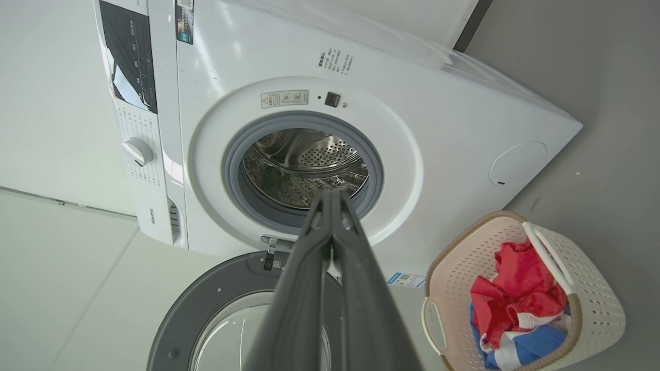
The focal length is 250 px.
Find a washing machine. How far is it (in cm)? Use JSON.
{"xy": [287, 101], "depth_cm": 42.9}
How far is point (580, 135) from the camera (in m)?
0.471
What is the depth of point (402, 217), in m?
0.594
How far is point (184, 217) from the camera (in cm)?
59.6
